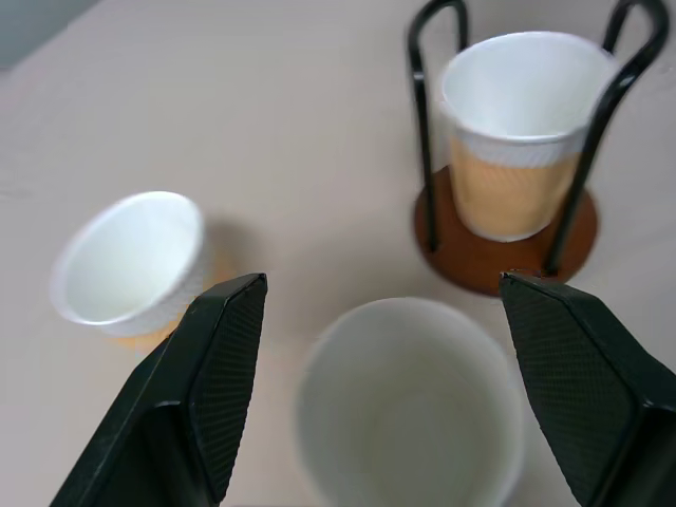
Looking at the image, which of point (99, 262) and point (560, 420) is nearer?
point (560, 420)

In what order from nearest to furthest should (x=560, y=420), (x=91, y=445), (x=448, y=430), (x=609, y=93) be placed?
(x=91, y=445)
(x=560, y=420)
(x=609, y=93)
(x=448, y=430)

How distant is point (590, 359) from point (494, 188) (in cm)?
14.6

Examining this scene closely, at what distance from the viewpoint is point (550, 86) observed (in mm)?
198

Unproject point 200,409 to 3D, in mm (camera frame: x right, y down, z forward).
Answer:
(-21, 23, 62)

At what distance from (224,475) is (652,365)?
0.07 m

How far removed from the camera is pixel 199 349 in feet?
0.21

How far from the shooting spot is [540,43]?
0.19 metres

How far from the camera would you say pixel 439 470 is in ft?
0.60

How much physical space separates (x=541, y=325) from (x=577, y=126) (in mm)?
114

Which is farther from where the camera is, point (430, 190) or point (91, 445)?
point (430, 190)

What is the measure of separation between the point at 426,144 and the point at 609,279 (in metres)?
0.13

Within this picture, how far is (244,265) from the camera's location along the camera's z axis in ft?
0.94

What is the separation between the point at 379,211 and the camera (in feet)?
0.93

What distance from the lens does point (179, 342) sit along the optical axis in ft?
0.22

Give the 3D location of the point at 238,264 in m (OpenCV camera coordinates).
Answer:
(-0.069, 0.006, 0.287)

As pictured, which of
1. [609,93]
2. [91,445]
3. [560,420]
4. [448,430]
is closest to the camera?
[91,445]

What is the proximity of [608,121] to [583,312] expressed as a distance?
11.4 centimetres

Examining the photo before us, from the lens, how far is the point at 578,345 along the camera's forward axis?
0.07m

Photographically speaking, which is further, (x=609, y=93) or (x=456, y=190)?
(x=456, y=190)

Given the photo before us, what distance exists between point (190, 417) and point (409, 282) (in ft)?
0.66

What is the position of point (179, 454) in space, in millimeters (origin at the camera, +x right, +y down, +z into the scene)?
(-24, 30, 61)

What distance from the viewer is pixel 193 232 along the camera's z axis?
21.5 cm
